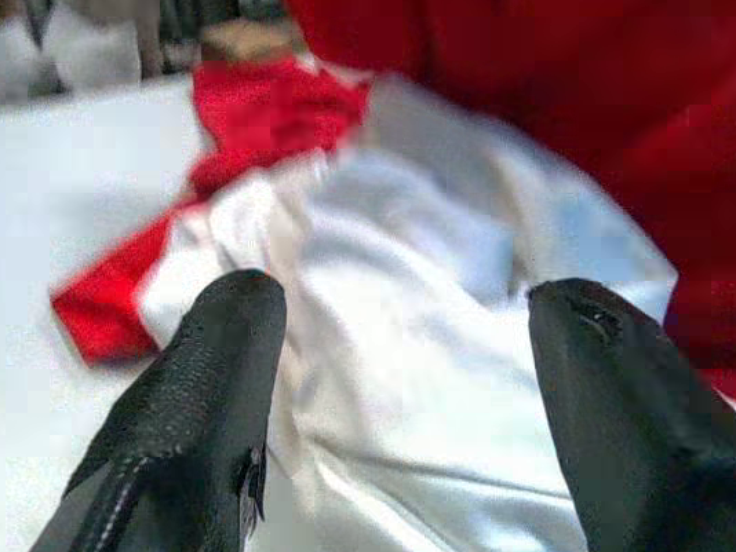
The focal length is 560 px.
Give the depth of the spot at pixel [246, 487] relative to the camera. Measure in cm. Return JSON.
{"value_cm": 7}
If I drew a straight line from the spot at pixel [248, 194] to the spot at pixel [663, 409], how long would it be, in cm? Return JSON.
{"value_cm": 24}
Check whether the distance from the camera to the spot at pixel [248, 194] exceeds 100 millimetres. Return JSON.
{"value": true}
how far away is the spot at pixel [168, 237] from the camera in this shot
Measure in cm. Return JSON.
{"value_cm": 27}
